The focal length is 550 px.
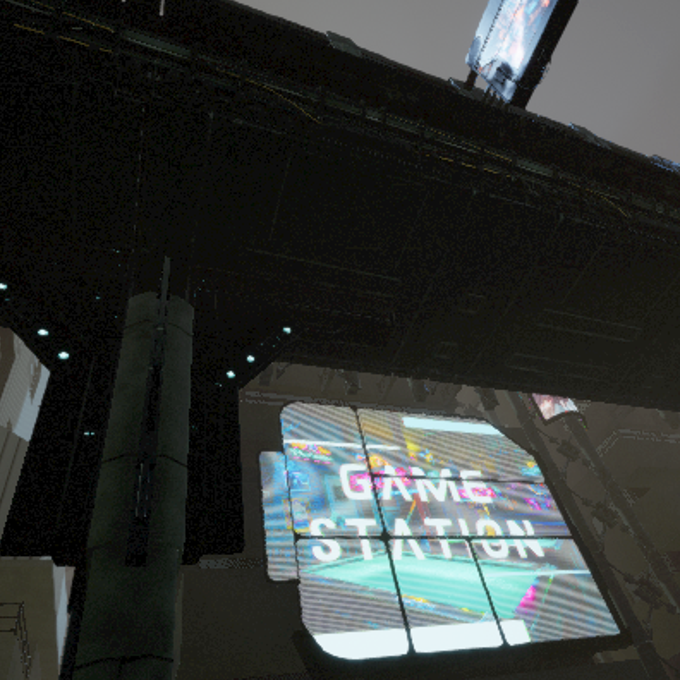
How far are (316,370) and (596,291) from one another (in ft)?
38.7

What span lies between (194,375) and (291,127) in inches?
150

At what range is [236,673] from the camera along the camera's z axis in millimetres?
11895

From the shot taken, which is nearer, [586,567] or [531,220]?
[531,220]

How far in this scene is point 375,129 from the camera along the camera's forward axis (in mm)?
8637

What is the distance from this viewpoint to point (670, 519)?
18839 mm

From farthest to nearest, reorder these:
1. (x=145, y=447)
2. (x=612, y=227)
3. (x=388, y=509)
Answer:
(x=388, y=509) → (x=612, y=227) → (x=145, y=447)

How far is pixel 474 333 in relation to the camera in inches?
441

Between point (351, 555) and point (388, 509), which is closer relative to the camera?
point (351, 555)

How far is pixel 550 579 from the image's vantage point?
14.7 metres

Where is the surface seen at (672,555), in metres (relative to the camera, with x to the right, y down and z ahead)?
(12.62, 8.16, 19.15)

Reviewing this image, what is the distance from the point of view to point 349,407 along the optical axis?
17824mm

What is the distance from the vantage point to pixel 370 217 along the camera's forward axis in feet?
30.1

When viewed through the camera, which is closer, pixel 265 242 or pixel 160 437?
pixel 160 437

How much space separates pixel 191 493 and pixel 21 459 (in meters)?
15.5

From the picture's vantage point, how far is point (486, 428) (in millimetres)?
19109

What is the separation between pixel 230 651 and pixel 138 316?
26.7 ft

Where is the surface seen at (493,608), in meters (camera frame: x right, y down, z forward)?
(4.02, 7.01, 13.44)

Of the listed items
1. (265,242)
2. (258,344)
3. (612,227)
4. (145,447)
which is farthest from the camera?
(612,227)

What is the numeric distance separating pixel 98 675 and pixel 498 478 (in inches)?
604

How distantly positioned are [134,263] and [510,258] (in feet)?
21.1

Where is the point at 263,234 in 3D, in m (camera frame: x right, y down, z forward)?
(-1.17, -1.65, 9.11)

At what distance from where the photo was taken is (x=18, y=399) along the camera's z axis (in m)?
26.2
